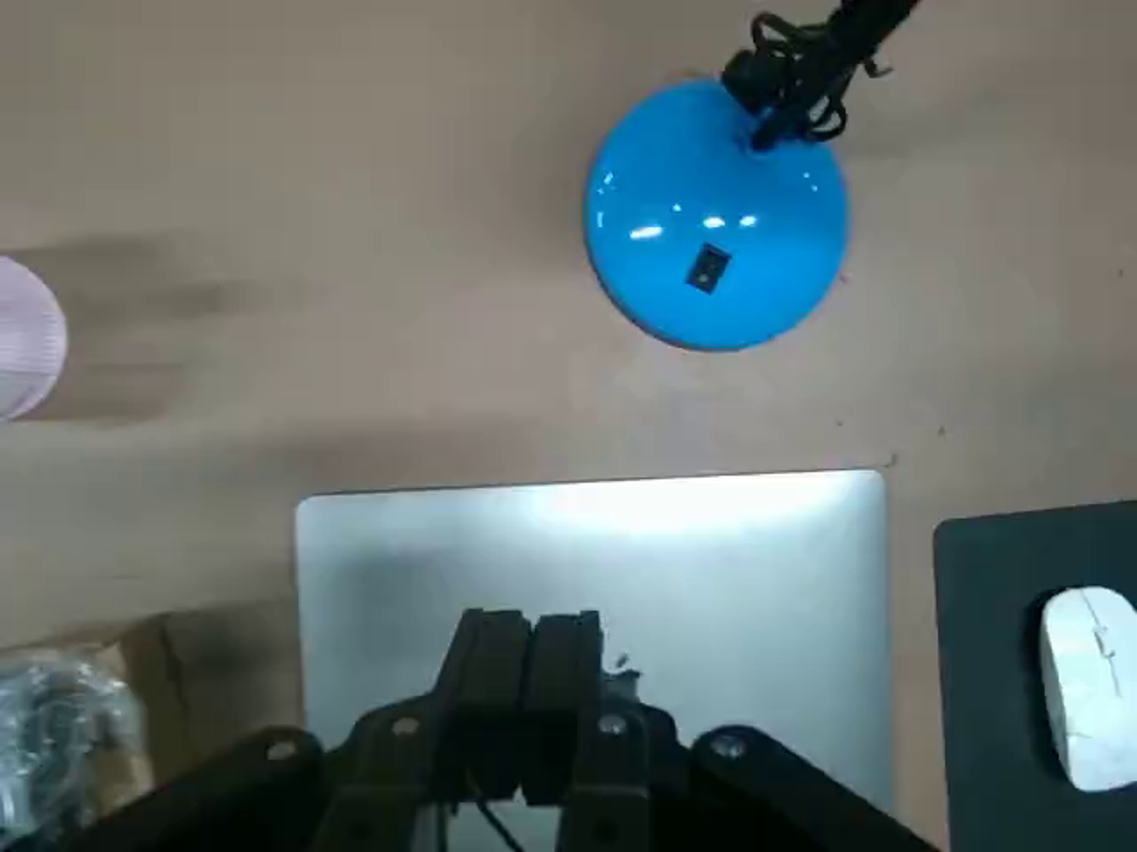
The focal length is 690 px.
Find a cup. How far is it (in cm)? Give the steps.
Location: (20, 339)
Edge pixels: (33, 272), (33, 409)
Size in the image = 409 - 272 = 137 px
True size: about 6.3 cm
Depth = focal length * true size / size in the image = 690 * 6.3 / 137 = 31.7 cm
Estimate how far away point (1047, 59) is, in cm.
38.2
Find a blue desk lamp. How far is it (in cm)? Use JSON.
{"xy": [715, 213], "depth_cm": 35.5}
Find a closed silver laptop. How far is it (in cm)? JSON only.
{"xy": [729, 568], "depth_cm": 36.0}
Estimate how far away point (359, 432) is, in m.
0.342
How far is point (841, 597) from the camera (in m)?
0.368
